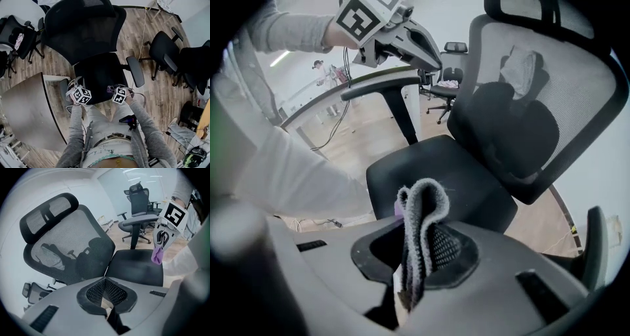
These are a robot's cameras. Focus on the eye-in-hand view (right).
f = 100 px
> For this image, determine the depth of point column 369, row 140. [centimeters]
It's about 122 cm away.
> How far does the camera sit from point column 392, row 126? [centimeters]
It's roughly 137 cm from the lens.
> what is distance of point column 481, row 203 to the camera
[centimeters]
Depth: 28 cm.
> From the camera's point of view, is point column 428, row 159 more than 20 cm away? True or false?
True.
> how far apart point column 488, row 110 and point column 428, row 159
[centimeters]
roughly 28 cm
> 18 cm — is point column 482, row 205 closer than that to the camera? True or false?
False.
